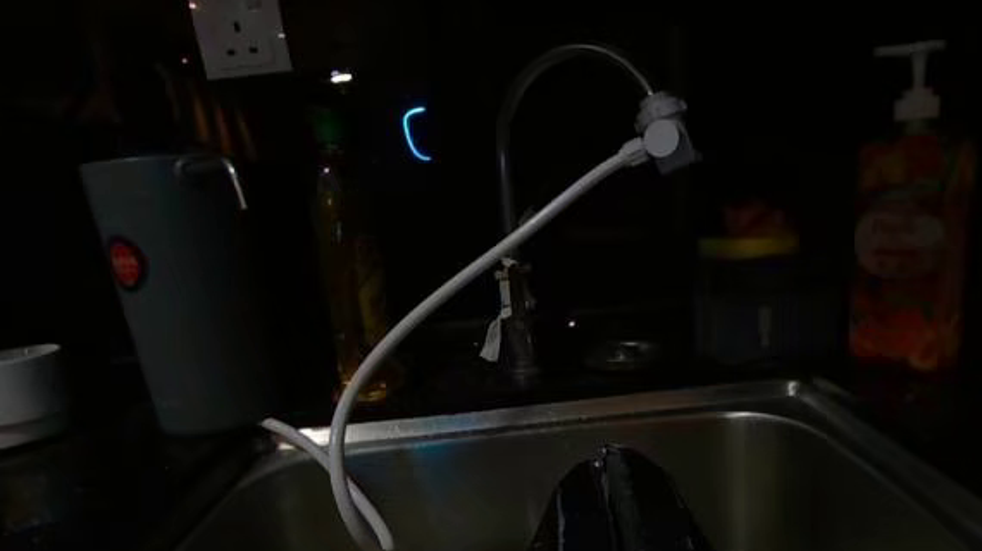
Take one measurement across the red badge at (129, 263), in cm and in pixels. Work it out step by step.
Actual size ≈ 4.1 cm
Opposite edges: (122, 237), (135, 287)
Size in pixels = sqrt((135 - 122)^2 + (287 - 237)^2) = 52 px
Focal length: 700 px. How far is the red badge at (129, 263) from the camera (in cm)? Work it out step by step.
Depth = focal length * actual size / size in pixels = 700 * 4.1 / 52 = 55.2 cm
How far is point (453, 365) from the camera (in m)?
0.738
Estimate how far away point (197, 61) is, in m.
0.655
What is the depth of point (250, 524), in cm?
57.5
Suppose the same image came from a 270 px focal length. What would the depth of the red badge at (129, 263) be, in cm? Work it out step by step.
Depth = focal length * actual size / size in pixels = 270 * 4.1 / 52 = 21.3 cm
